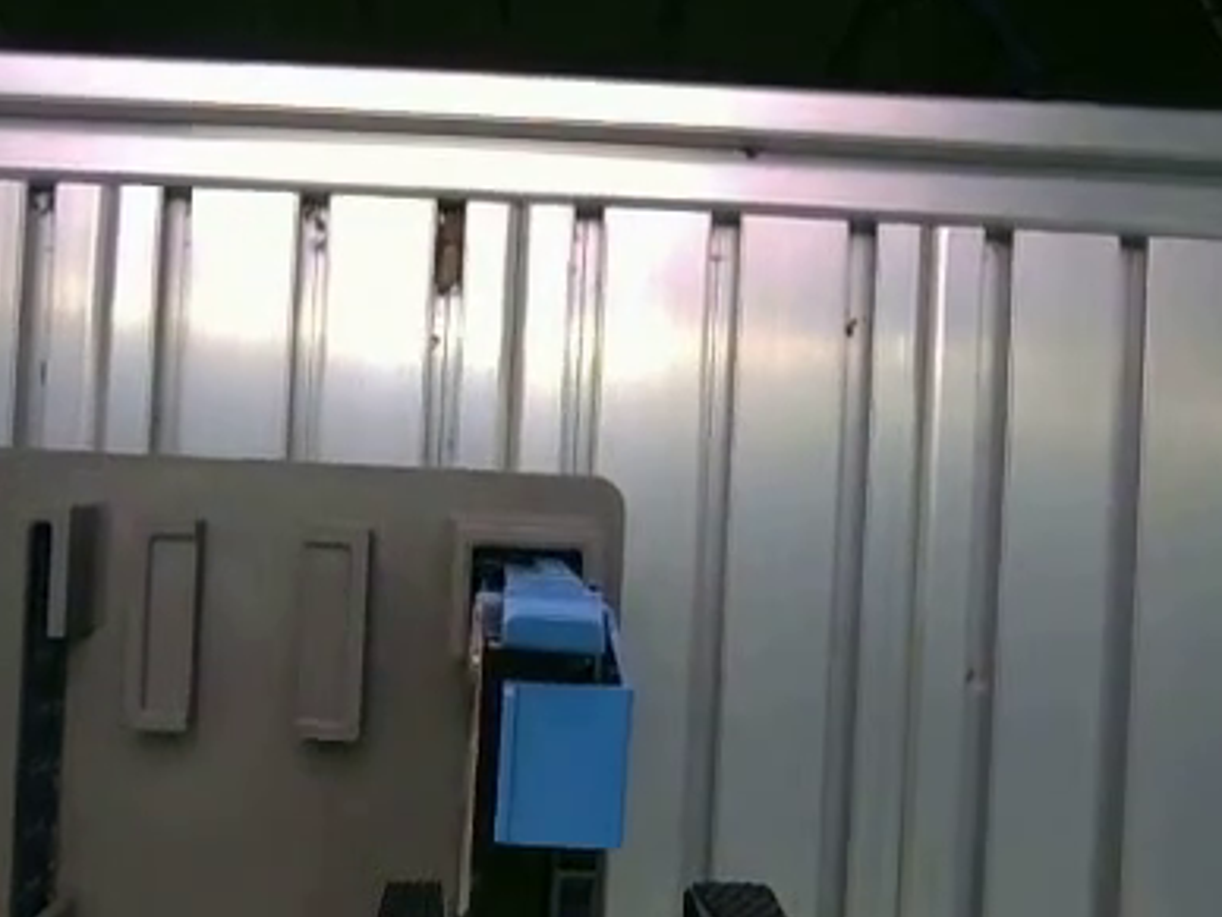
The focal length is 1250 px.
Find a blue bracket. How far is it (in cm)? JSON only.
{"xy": [568, 707], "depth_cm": 20.0}
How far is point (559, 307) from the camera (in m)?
0.363
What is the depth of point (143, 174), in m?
0.363
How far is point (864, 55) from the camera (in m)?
1.205
